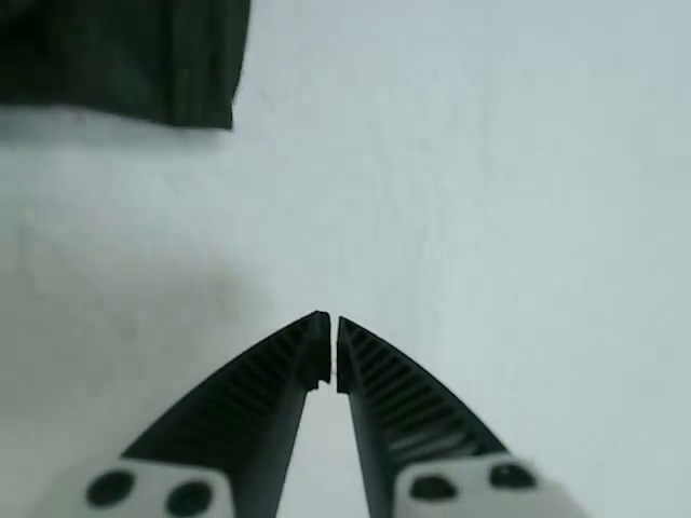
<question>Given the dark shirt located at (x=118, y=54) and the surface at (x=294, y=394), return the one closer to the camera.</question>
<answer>The surface at (x=294, y=394).</answer>
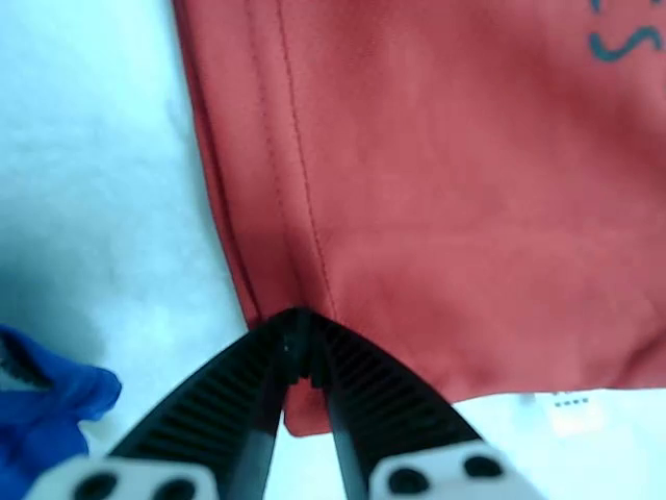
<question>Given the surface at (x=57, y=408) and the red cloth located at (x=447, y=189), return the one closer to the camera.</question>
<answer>The surface at (x=57, y=408).</answer>
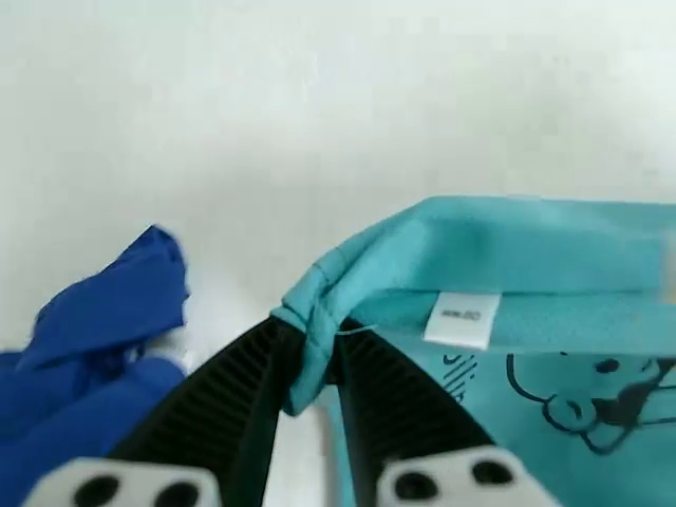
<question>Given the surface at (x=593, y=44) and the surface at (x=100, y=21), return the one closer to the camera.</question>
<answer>The surface at (x=593, y=44).</answer>
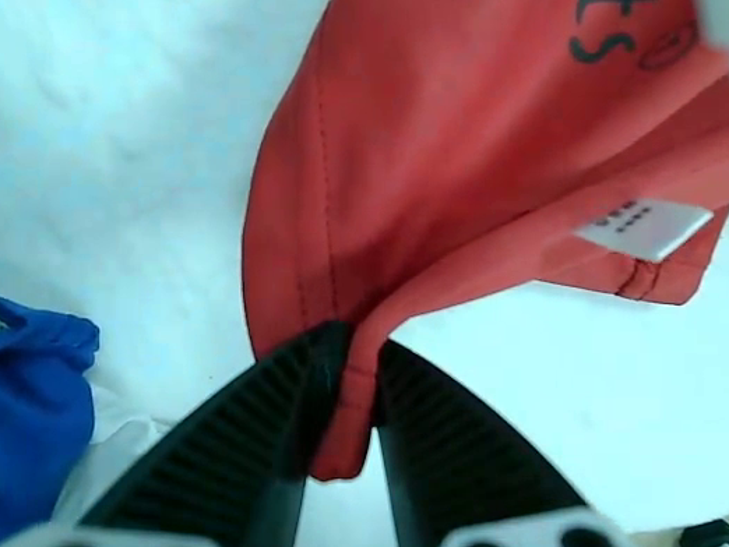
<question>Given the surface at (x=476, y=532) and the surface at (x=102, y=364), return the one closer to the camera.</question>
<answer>The surface at (x=476, y=532).</answer>
